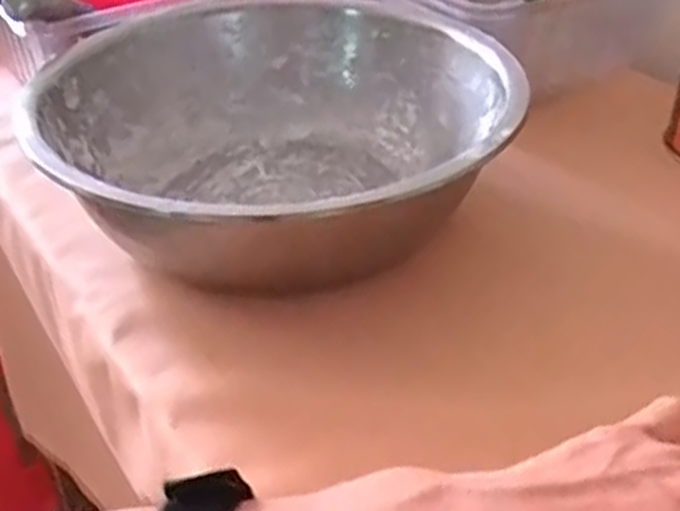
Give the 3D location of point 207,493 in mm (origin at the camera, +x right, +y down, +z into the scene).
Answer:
(-37, 66, 235)

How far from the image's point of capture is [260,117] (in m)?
0.735

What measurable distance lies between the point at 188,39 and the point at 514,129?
31.8cm

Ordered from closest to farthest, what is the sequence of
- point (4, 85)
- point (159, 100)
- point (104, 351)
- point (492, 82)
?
point (104, 351)
point (492, 82)
point (159, 100)
point (4, 85)

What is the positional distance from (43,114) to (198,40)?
18.2 centimetres

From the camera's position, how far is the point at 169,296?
1.742 ft

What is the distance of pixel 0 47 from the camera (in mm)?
821

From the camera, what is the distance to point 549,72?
2.586 ft

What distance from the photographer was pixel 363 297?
54.7 cm

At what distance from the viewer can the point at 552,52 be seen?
77.5 centimetres

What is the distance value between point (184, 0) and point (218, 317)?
0.316 metres

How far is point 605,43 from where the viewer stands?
2.601 feet

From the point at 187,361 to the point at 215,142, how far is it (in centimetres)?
26.8

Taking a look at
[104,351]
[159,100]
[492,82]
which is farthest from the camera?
[159,100]

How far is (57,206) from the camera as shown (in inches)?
25.54

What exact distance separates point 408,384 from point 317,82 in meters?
0.317

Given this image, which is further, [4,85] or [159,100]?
[4,85]

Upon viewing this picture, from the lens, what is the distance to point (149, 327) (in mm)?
522

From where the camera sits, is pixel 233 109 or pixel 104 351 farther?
pixel 233 109

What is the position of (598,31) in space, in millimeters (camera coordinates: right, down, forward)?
(240, -208, 781)

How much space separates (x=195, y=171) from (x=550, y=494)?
507 millimetres

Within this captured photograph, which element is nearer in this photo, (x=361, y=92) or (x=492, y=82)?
(x=492, y=82)

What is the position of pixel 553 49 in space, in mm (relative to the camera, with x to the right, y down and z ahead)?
(196, -189, 773)
